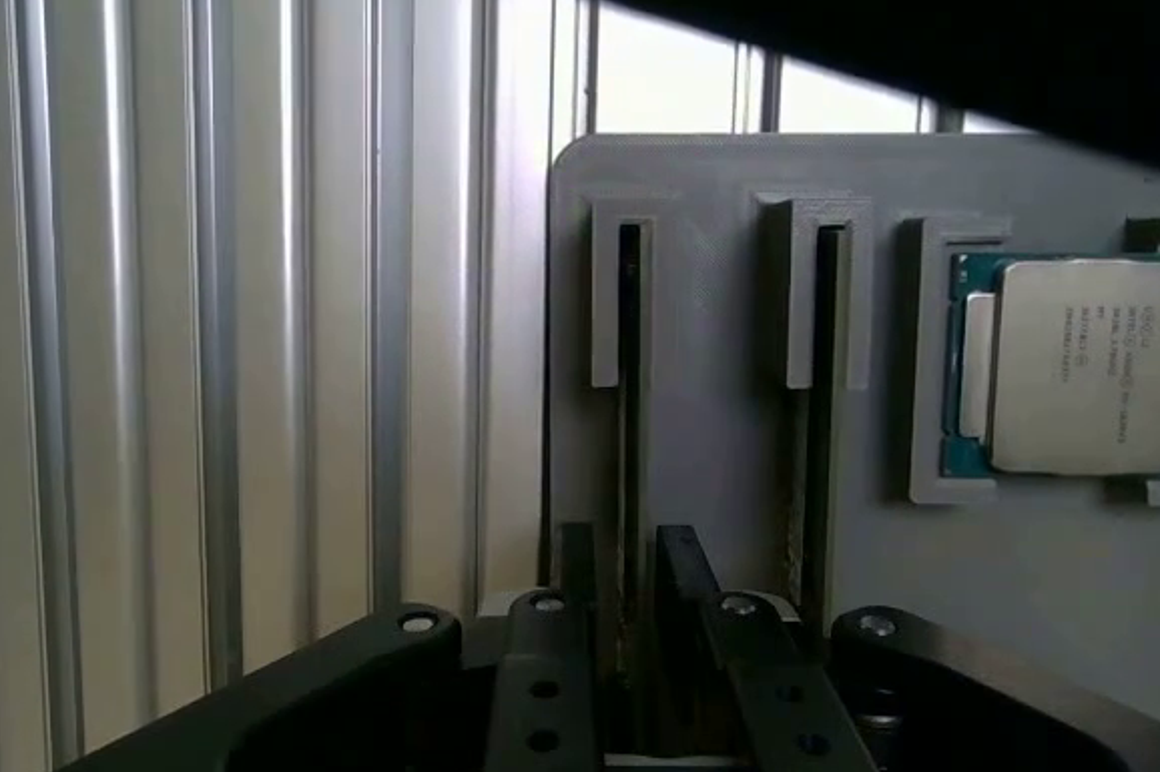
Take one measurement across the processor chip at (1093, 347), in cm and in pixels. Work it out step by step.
Real span ≈ 4.2 cm
Edge pixels: (1086, 474), (1098, 260)
Apparent span = √((1098 − 1086)² + (474 − 260)²) = 214 px
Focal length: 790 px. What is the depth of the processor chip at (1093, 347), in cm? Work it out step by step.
Distance from the camera = focal length × real span ÷ apparent span = 790 × 4.2 ÷ 214 = 15.5 cm
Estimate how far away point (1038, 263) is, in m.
0.152
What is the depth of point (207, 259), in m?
0.180
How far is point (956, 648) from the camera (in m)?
0.096
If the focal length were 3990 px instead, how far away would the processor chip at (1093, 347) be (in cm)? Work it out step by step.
Distance from the camera = focal length × real span ÷ apparent span = 3990 × 4.2 ÷ 214 = 78.3 cm
